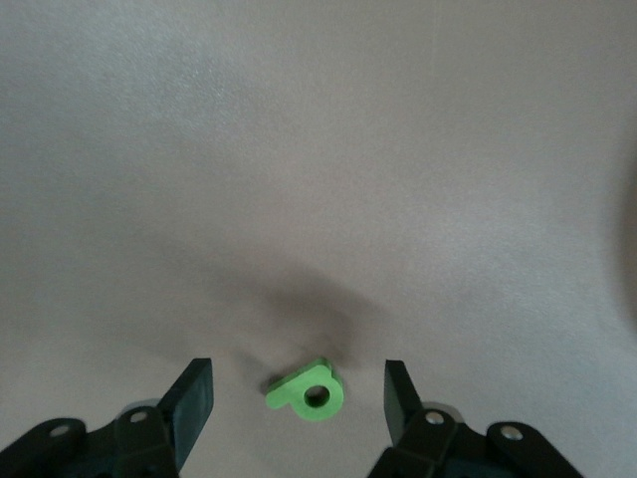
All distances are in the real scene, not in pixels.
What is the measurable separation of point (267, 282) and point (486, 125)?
113 millimetres

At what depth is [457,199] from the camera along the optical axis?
0.536ft

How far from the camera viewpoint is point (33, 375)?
0.176 meters

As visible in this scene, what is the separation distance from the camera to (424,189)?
163mm

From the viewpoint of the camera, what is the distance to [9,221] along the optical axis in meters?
0.165

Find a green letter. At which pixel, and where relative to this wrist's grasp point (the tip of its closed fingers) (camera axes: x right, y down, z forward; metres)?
[308, 391], offset (0.004, 0.005, 0.010)

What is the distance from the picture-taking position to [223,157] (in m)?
0.161

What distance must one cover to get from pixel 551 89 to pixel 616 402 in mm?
145

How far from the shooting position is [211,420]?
17.9cm

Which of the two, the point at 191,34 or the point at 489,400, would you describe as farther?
the point at 489,400

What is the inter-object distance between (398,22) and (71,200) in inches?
6.10

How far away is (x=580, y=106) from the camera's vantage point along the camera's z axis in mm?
157

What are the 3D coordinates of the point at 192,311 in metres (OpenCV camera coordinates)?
(-0.057, 0.030, 0.171)

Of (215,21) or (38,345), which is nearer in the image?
(215,21)

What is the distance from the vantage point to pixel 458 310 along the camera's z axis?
0.171 metres

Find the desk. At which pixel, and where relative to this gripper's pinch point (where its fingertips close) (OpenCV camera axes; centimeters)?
(318, 149), offset (0.9, -10.1, -0.4)

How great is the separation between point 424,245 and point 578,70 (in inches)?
3.69

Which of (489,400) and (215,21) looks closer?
(215,21)

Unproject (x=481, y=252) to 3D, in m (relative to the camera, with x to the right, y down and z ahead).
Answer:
(0.069, 0.004, 0.167)
